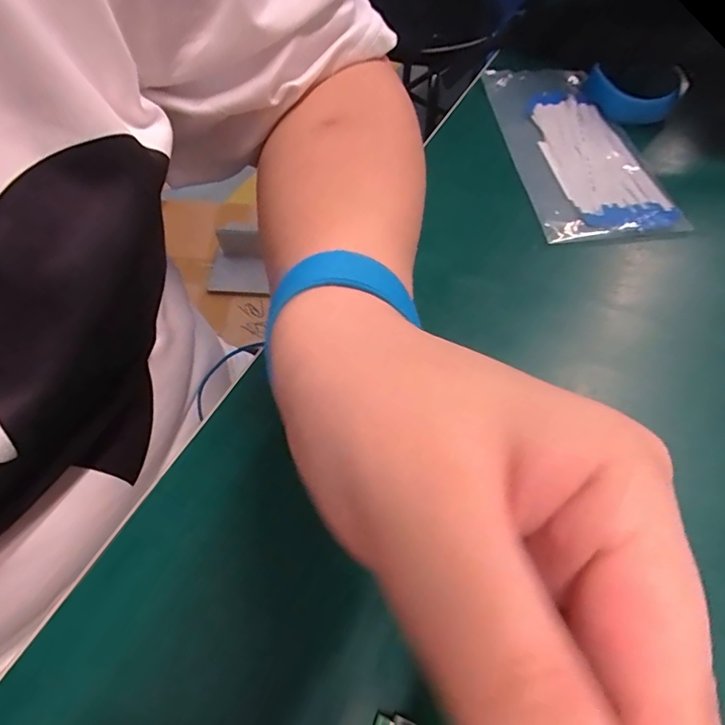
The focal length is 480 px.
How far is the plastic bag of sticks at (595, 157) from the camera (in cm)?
29.8
